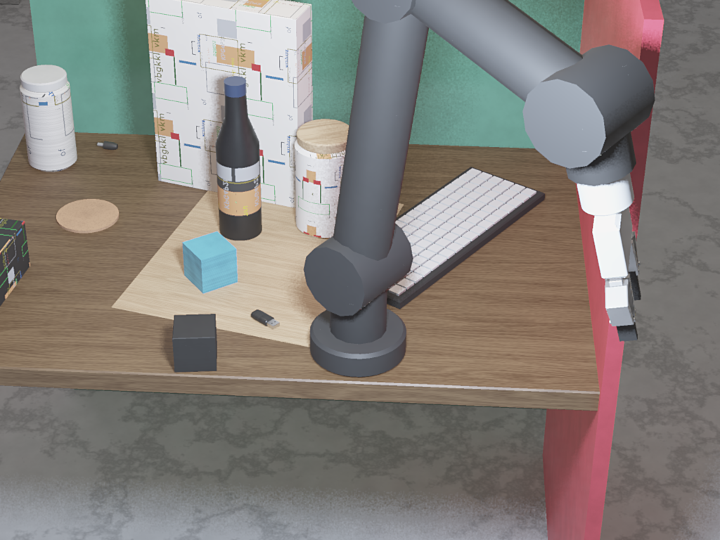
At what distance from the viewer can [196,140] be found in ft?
7.341

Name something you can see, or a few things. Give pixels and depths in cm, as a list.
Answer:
- jar [48, 118]: 226.6 cm

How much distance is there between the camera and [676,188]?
353.3cm

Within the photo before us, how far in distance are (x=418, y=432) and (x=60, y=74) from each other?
947 mm

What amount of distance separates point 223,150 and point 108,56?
51.1cm

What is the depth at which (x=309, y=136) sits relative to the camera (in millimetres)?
2104

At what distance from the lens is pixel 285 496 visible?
8.656 ft

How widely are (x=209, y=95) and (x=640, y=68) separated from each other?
2.722 ft

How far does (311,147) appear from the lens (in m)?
2.090

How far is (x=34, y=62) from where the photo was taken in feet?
13.337

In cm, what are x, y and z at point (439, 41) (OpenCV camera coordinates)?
(12.5, -36.2, 246.3)

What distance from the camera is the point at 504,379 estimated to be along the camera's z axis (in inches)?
74.69

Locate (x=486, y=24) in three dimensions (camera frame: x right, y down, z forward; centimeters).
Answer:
(12.5, -24.4, 154.5)

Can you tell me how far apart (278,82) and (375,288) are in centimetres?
43.1

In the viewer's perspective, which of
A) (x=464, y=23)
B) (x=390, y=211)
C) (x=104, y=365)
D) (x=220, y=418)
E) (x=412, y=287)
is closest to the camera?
(x=464, y=23)

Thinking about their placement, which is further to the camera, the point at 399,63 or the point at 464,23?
the point at 399,63

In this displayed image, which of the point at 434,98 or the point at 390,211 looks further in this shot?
the point at 434,98

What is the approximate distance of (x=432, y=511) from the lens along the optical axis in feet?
8.563
